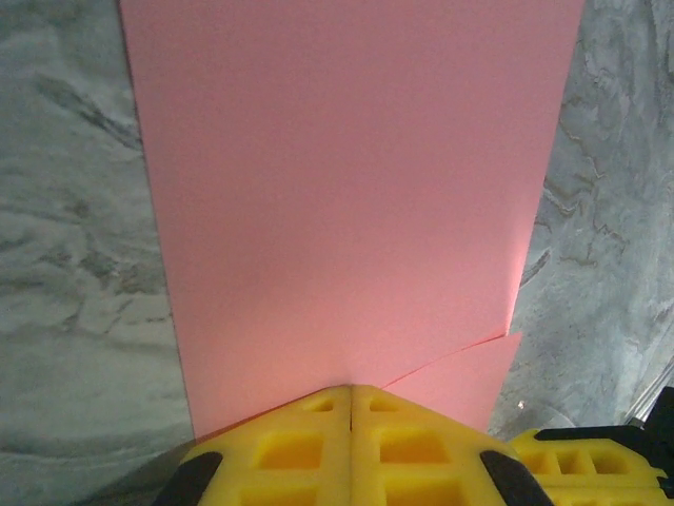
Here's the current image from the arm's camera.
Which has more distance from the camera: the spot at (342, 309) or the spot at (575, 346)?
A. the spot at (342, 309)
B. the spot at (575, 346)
B
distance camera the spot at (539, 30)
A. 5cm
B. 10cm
B
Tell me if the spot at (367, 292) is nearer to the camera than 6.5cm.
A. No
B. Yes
A
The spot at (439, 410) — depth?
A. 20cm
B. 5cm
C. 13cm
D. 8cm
C
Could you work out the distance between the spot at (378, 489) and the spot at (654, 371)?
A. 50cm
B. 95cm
A
